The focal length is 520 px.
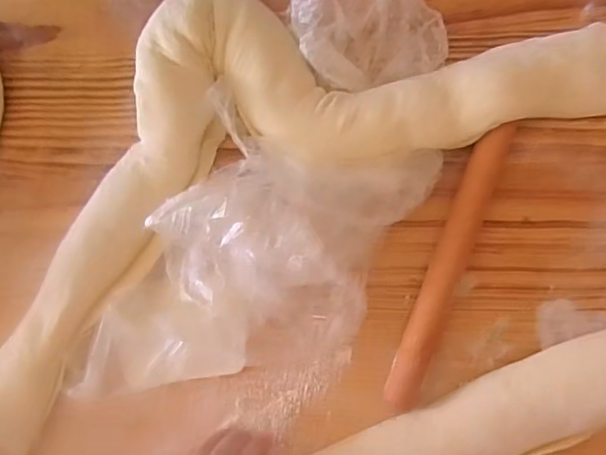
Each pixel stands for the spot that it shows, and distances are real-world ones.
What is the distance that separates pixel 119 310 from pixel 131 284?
0.081 feet

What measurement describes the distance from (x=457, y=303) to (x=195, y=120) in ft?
0.911

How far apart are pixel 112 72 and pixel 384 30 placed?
10.25 inches

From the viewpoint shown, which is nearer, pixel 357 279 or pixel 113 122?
pixel 357 279

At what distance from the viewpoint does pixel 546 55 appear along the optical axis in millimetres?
441

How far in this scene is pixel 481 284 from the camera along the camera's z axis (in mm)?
448

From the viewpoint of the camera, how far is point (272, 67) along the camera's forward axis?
452 millimetres

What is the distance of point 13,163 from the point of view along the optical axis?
19.64 inches

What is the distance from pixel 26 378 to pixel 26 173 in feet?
0.635

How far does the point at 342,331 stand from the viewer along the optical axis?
1.408 feet

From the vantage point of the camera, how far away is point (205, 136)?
1.534ft

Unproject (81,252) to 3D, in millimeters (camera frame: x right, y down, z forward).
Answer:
(-189, 23, 440)

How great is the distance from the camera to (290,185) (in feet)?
1.367

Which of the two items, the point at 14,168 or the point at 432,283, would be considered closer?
the point at 432,283

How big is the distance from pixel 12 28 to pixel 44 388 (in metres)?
0.344

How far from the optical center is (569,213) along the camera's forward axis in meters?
0.453

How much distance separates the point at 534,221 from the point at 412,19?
209mm

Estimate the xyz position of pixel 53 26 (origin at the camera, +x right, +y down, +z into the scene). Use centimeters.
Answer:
(-24.4, -19.4, 52.8)

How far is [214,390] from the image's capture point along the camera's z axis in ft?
1.478

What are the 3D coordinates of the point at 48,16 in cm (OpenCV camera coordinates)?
(-24.8, -20.2, 52.6)
